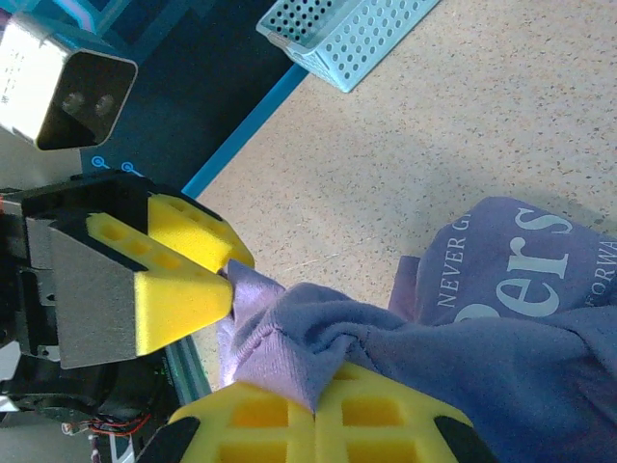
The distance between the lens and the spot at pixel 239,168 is 23in.
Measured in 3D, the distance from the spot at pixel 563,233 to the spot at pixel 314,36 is 21in.
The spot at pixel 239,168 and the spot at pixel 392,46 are 11in apart.
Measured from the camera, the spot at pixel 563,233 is 9in away.
